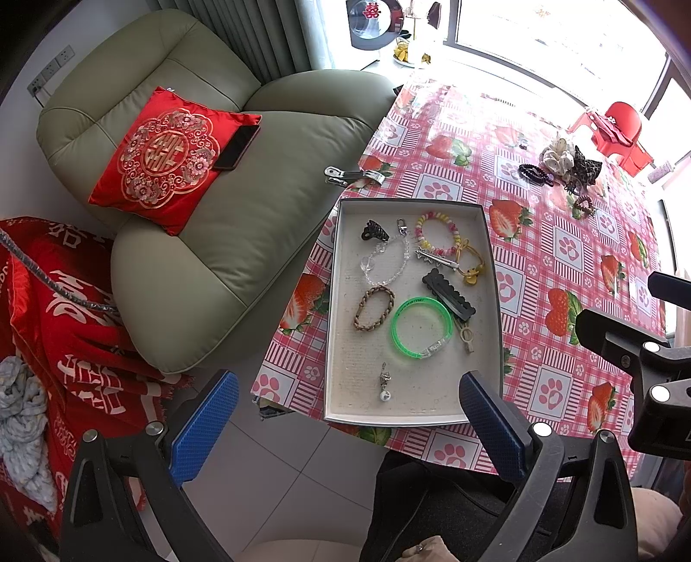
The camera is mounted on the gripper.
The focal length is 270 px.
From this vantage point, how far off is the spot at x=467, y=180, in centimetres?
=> The spot at x=467, y=180 is at a depth of 40 cm.
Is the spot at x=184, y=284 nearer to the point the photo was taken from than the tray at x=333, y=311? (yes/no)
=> No
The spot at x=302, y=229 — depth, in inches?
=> The distance between the lens and the spot at x=302, y=229 is 22 in.
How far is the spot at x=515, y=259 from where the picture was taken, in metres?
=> The depth of the spot at x=515, y=259 is 0.34 m.
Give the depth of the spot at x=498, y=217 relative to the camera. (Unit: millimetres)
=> From the lens, the spot at x=498, y=217 is about 370 mm away.
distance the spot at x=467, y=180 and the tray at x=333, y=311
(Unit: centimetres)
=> The segment joining the spot at x=467, y=180 and the tray at x=333, y=311 has a length of 32 cm.
